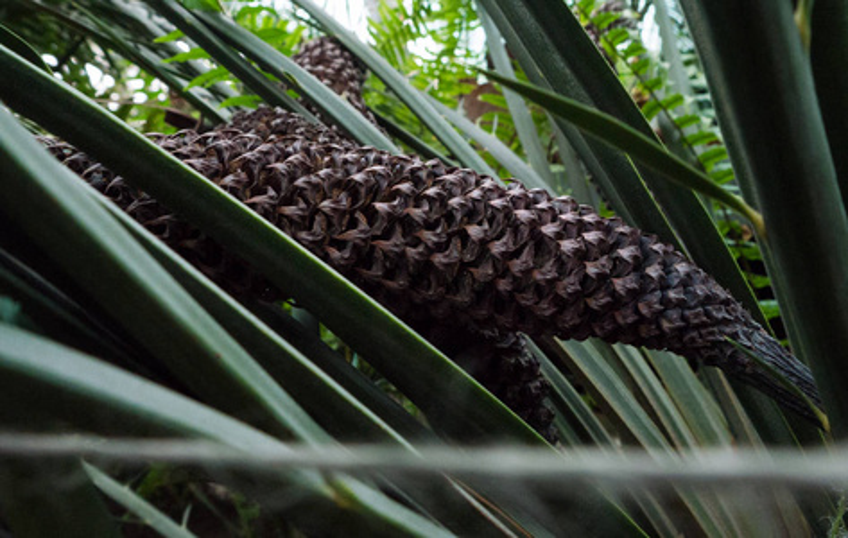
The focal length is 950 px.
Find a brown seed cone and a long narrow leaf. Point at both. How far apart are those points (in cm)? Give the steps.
Brown seed cone: pixel (461, 251), depth ~ 65.9 cm
Long narrow leaf: pixel (631, 144), depth ~ 50.8 cm
Offset in the image plane ~ 10.1 cm
Depth offset = 65.9 - 50.8 = 15.1 cm
Straight-line distance = sqrt(offset in the image plane**2 + depth offset**2) = sqrt(10.1**2 + 15.1**2) = 18.2 cm
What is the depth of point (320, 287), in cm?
56.1
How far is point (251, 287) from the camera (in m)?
0.656
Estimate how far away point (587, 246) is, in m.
0.671
